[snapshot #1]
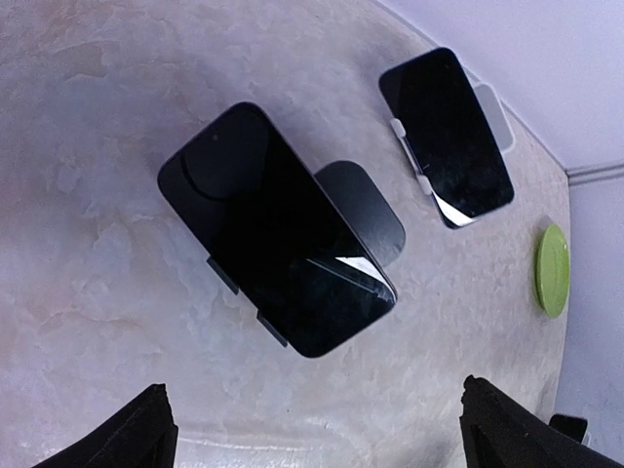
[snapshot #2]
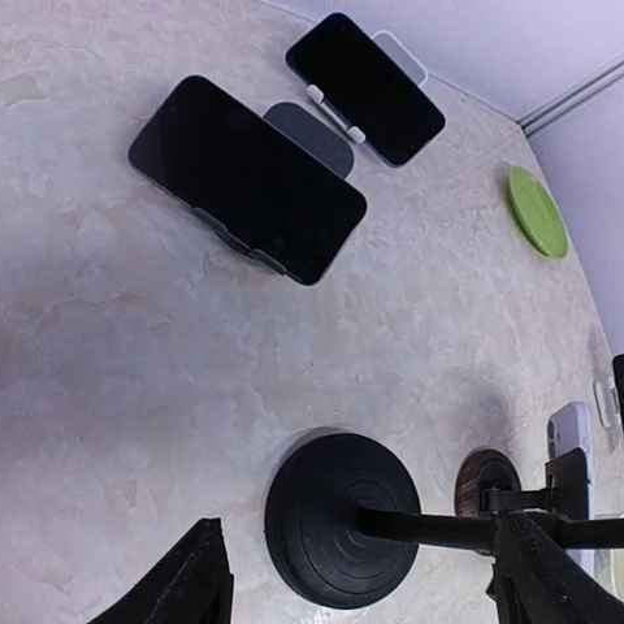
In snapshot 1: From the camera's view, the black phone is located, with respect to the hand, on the right.
